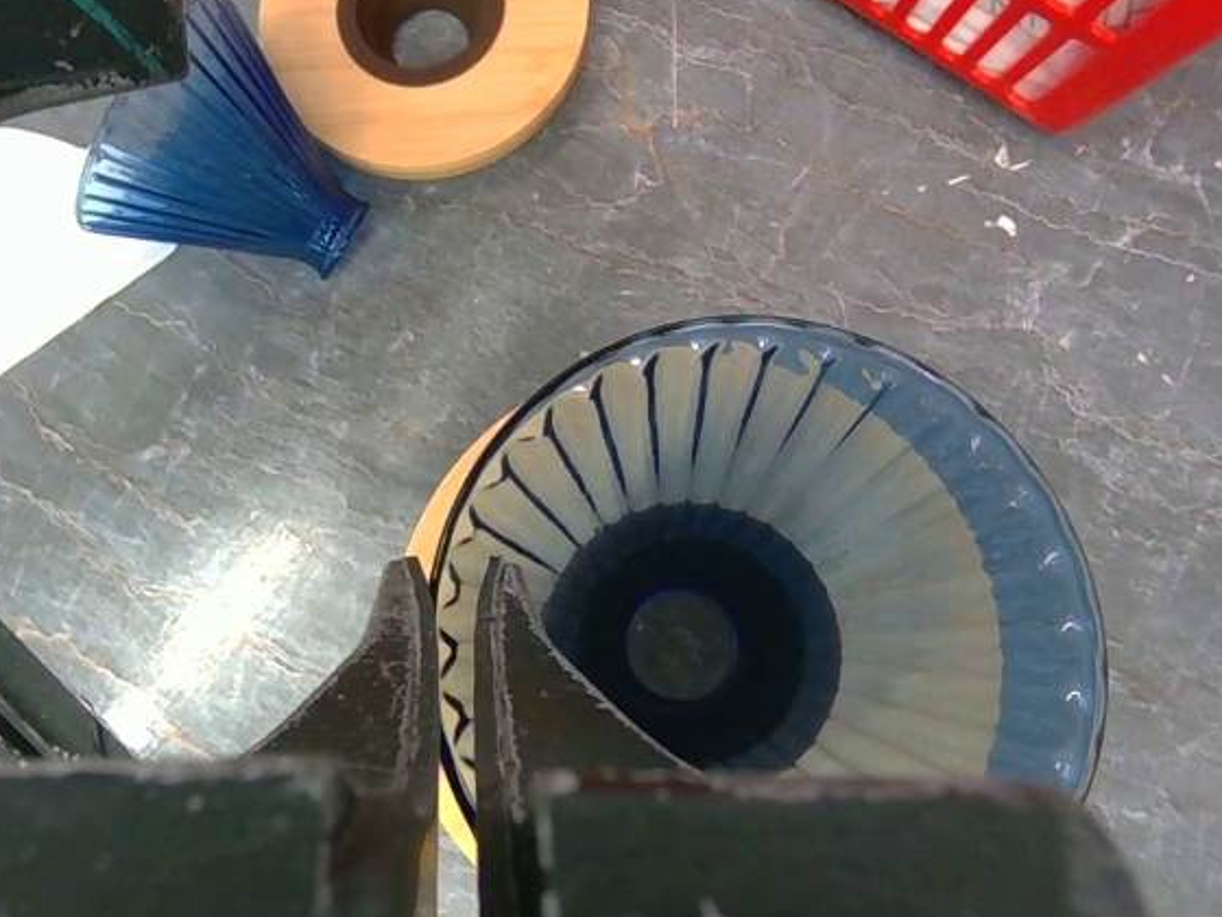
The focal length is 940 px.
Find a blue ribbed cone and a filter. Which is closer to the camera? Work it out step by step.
Blue ribbed cone: pixel (210, 177), depth ≈ 30.7 cm
Filter: pixel (775, 522), depth ≈ 17.3 cm
Comparison: 17.3 < 30.7
Closer to the camera: filter
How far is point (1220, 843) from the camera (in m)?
0.302
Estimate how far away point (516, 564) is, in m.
0.144
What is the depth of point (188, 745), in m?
0.340
